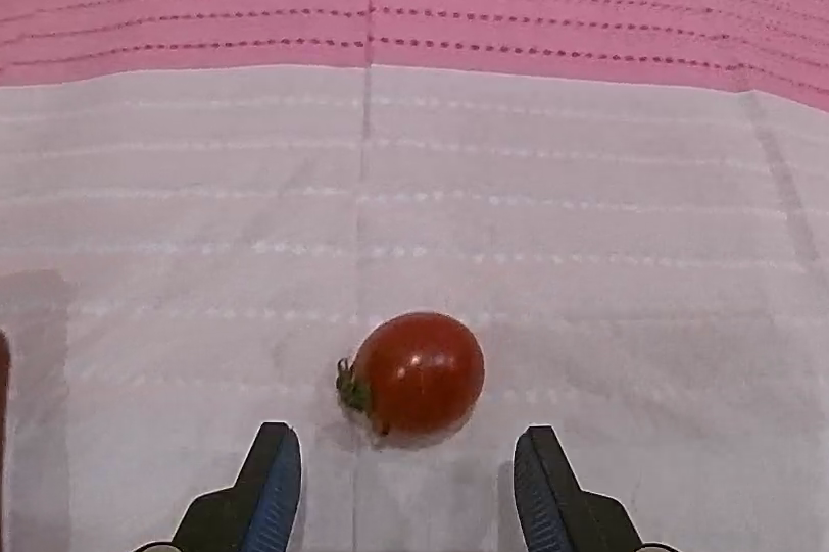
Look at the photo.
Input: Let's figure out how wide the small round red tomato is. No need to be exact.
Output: 3 cm
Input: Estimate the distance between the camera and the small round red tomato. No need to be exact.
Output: 13 cm
